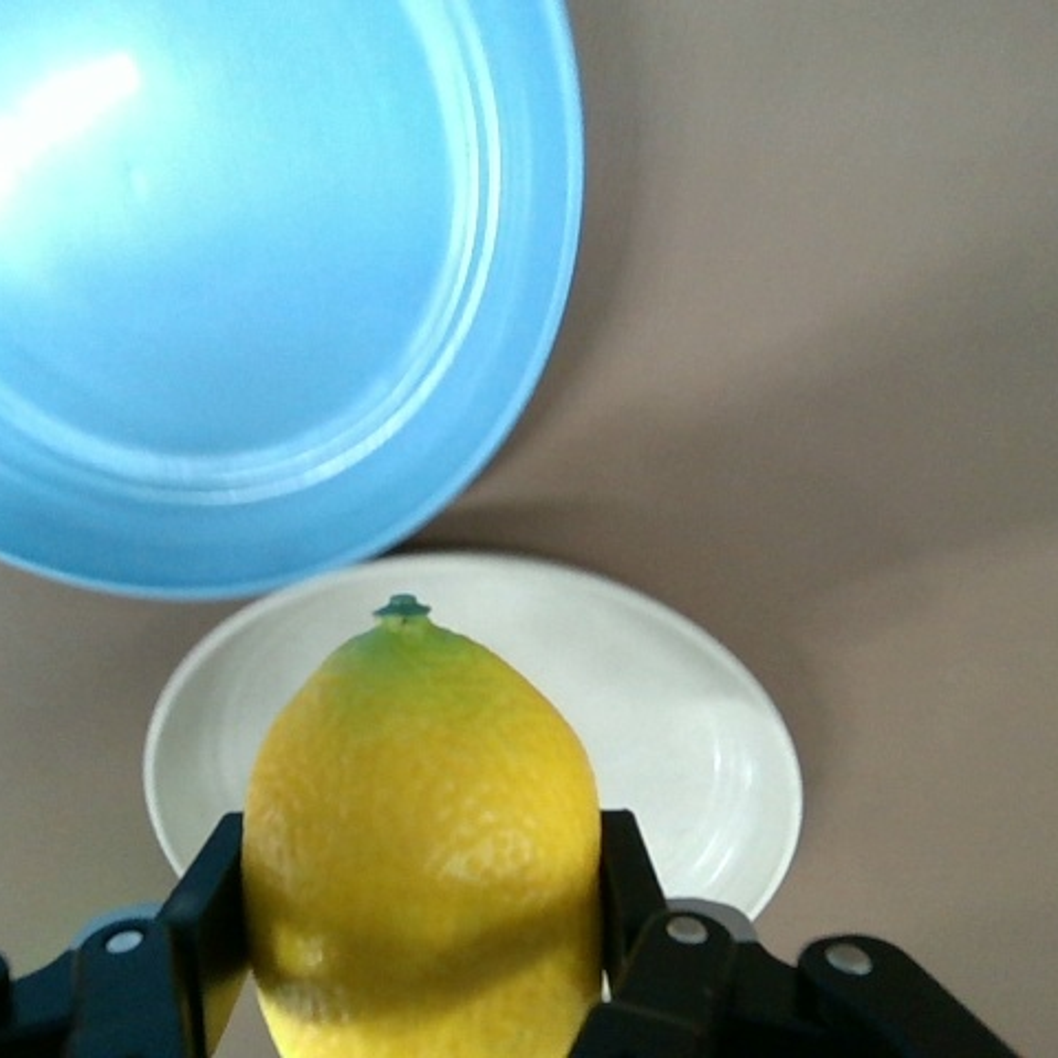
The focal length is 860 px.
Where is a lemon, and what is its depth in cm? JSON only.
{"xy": [419, 858], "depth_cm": 11.6}
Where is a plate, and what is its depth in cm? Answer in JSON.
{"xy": [684, 737], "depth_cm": 25.4}
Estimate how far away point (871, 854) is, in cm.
28.9
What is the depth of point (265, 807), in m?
0.13
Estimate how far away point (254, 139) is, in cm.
18.3
